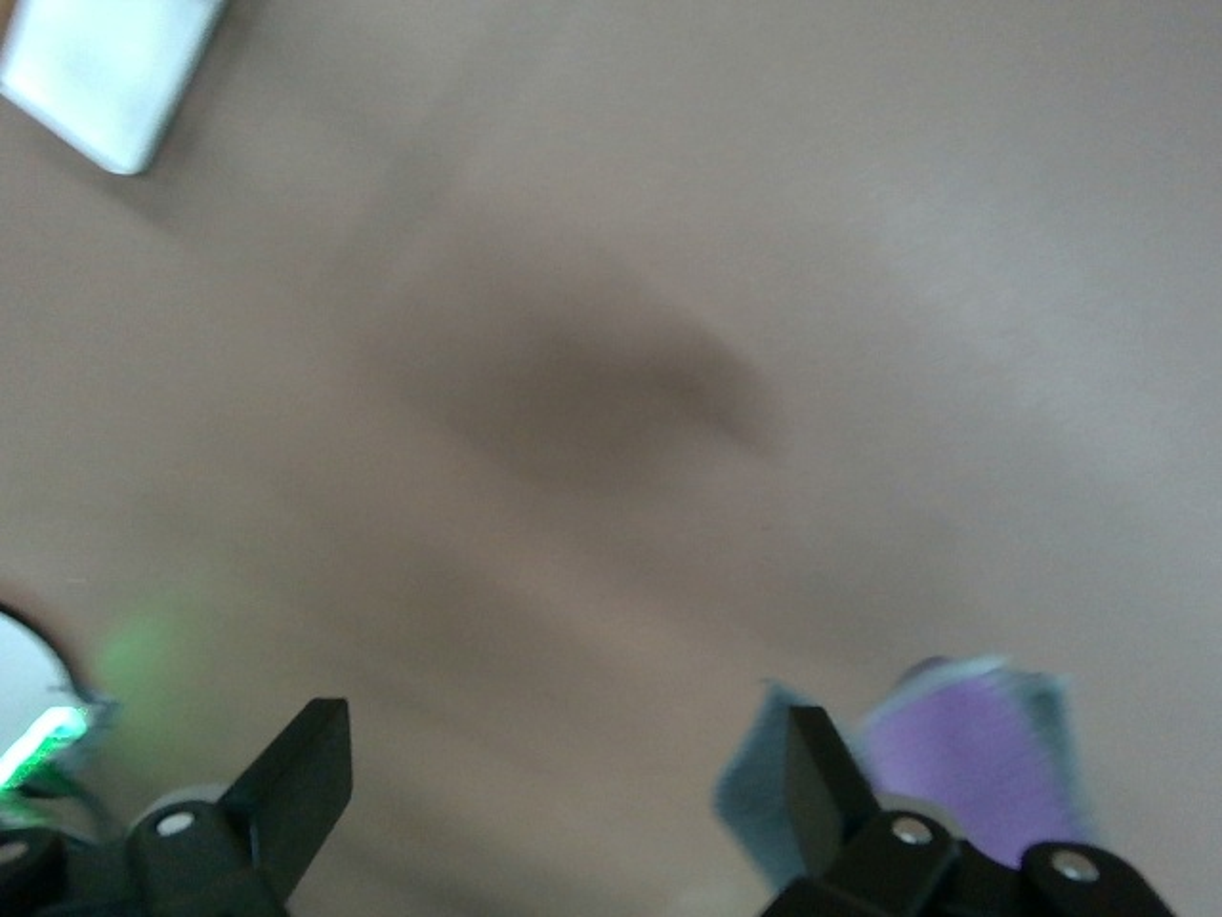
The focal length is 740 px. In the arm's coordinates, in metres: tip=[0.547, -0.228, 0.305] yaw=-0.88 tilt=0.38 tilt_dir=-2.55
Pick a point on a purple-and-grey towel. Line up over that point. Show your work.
Purple-and-grey towel: pixel (953, 755)
Where the gripper would land: (615, 340)
Error right in the picture ≈ 0.103 m
Error up in the picture ≈ -0.037 m
Picture right, in the arm's axes = (cos(yaw), sin(yaw)) = (cos(-0.88), sin(-0.88)) = (0.637, -0.771)
Picture up, in the arm's axes = (-sin(yaw), cos(yaw)) = (0.771, 0.637)
Move = error right * picture right + error up * picture up = 0.103 * (0.637, -0.771) + (-0.037) * (0.771, 0.637) = (0.037, -0.103) m
Target = tip + move = (0.547, -0.228) + (0.037, -0.103) = (0.584, -0.331) m
Length of the move = sqrt(0.037^2 + (-0.103)^2) = 0.109 m
Lined up already (within 0.02 m)? 0.109 >= 0.02, so no
